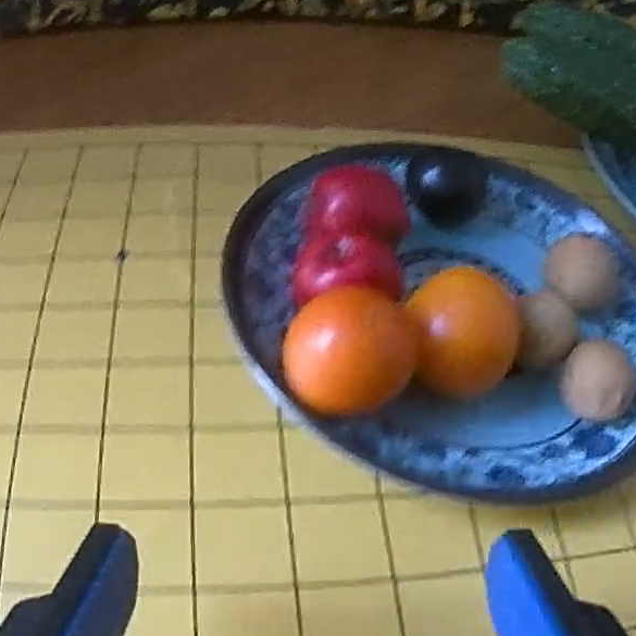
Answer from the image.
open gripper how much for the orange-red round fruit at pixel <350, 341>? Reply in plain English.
The orange-red round fruit at pixel <350, 341>: about 1.2 inches.
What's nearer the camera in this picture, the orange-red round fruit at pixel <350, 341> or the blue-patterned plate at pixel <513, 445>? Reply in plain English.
The orange-red round fruit.
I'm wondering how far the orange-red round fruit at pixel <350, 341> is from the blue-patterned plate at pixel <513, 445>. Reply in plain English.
Roughly 2.3 inches in a straight line.
